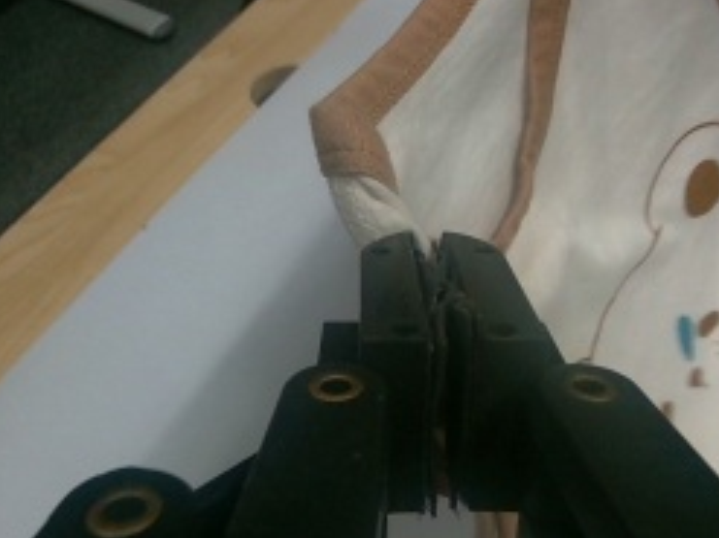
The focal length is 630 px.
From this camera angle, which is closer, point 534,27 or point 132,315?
point 534,27

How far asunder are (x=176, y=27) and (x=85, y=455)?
144.9cm

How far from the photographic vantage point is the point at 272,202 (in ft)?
1.20

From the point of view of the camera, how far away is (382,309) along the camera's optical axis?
90 mm

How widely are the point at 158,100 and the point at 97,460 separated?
0.27 m

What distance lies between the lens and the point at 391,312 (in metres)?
0.09

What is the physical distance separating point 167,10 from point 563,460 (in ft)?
5.67

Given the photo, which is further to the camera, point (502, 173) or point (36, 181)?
point (36, 181)

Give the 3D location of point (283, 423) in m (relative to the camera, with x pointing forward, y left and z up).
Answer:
(0.069, 0.008, -0.017)

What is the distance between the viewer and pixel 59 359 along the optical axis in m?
0.32

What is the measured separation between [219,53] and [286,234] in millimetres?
209

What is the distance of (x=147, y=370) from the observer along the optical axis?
0.31m

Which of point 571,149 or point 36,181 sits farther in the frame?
point 36,181

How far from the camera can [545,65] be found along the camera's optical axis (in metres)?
0.18

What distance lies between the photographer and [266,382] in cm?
30.3

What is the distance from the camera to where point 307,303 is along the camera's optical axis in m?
0.33

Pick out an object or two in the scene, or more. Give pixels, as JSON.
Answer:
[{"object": "bodysuit", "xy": [682, 181]}]

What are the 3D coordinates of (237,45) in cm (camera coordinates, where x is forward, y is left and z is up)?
(49.0, 9.4, 17.4)
